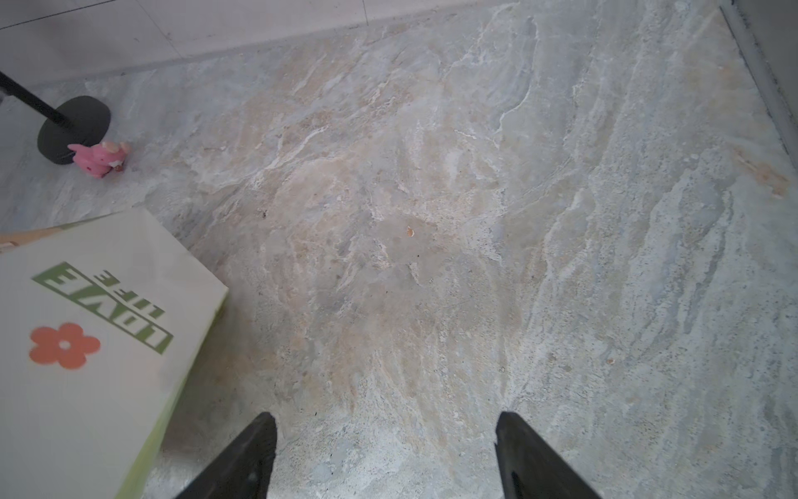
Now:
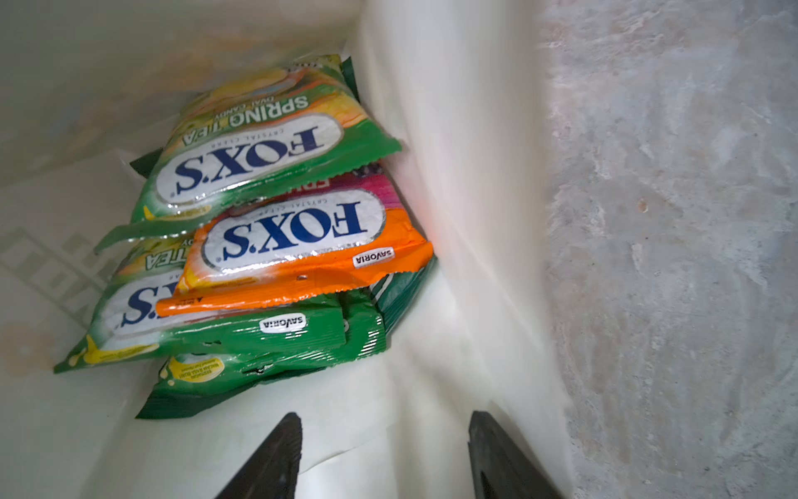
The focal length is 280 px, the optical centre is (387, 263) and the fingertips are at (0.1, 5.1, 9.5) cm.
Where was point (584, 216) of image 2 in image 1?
[372, 255]
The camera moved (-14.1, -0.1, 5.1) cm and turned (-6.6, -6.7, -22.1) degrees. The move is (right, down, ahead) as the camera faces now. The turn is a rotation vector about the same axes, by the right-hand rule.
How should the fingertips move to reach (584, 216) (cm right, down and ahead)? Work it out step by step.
Same point in image 1: (372, 255)
Lens distortion: small
With the camera's turn undone = (372, 255) rotated by (6.6, 6.7, 22.1) degrees = (414, 224)
Shift in x = 414 - 584 = -170 px
Pixels from centre = 414 - 387 = 27 px
Depth = (focal length * move right - pixels from centre * move ahead) / shift = (280 * (-14.1) - 27 * 5.1) / (-170) = (-3948 - 137.7) / (-170) = -4085.7 / (-170) = 24.0 cm
Right of the camera: about 17.0 cm
Down from the camera: about -3.8 cm
Offset = (right, down, depth) - fingertips = (17.0, -3.8, 24.0) - (0.1, 5.1, 9.5) = (16.9, -8.9, 14.5) cm
Between the fingers? no
